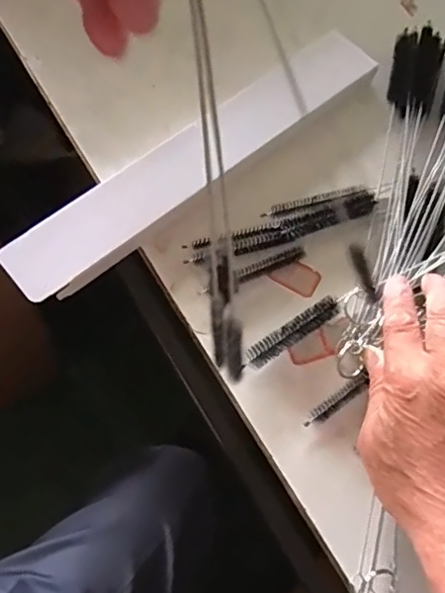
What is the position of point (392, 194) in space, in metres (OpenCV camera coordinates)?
(0.129, -0.078, 0.434)

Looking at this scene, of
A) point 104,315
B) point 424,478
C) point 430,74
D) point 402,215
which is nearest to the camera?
point 424,478

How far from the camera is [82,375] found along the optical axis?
0.941 metres

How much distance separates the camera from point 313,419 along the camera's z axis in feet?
1.213

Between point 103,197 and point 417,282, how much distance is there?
22.8 cm

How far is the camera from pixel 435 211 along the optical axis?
41.7cm

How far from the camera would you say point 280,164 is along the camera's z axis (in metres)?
0.439

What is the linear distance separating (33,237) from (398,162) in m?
0.284

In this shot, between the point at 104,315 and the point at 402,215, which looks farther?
the point at 104,315

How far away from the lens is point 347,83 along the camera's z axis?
1.524 ft

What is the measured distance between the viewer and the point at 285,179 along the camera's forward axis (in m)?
0.435

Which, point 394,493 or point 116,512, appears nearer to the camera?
point 394,493

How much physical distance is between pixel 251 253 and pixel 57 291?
13.8 centimetres

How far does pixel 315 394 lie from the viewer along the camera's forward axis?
382 millimetres

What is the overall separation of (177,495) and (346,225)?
0.284 m

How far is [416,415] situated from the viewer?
1.002 feet

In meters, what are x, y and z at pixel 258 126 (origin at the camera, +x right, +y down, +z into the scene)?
(0.028, -0.135, 0.446)

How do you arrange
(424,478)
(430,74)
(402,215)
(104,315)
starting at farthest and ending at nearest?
1. (104,315)
2. (430,74)
3. (402,215)
4. (424,478)

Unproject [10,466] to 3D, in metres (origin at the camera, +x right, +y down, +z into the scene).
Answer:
(-0.360, 0.290, 0.914)

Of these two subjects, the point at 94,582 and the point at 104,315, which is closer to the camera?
the point at 94,582

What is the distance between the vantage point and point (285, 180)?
43.5 cm

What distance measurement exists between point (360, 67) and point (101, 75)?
216mm

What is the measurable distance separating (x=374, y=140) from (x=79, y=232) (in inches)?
9.63
